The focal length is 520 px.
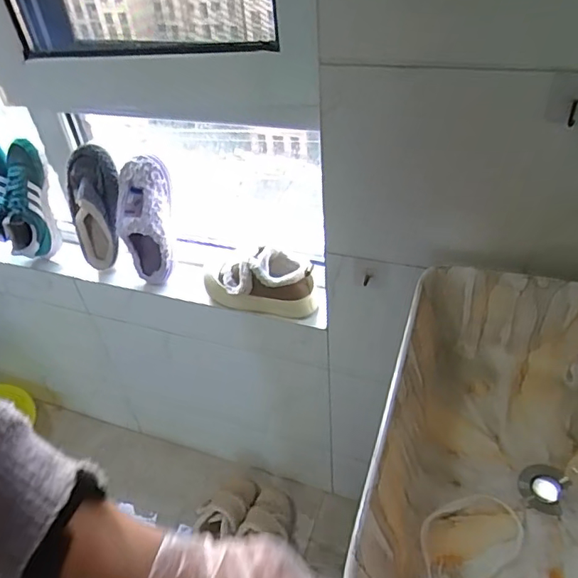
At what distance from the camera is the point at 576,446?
635 millimetres

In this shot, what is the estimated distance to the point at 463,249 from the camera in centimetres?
76.8

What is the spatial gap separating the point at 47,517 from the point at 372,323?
699 mm

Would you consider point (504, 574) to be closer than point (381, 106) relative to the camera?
Yes

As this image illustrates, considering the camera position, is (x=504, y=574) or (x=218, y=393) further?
(x=218, y=393)

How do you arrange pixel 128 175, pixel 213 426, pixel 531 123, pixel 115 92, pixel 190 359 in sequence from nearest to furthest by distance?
pixel 531 123, pixel 115 92, pixel 128 175, pixel 190 359, pixel 213 426

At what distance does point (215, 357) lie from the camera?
1220 millimetres

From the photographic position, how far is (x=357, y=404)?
1083 mm

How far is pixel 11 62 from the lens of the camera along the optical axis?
832mm

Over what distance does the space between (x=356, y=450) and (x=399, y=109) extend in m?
0.810

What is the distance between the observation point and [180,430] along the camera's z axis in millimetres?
1495

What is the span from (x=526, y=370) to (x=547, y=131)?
12.38 inches

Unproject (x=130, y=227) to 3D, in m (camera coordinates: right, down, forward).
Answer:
(-0.308, -0.119, 0.991)

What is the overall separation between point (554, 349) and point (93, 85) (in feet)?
2.741

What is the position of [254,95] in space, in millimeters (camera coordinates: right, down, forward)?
(-56, -314, 833)

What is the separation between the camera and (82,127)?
102.4cm

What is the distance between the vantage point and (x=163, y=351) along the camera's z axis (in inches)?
50.58

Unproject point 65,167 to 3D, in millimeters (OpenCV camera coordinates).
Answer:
(-458, -249, 1038)

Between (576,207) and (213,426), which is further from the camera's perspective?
(213,426)

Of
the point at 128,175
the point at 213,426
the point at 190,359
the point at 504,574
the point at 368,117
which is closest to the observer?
the point at 504,574

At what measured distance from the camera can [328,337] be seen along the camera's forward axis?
0.982m

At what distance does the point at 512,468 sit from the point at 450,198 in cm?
35.7

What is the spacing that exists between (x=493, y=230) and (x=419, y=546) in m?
0.423
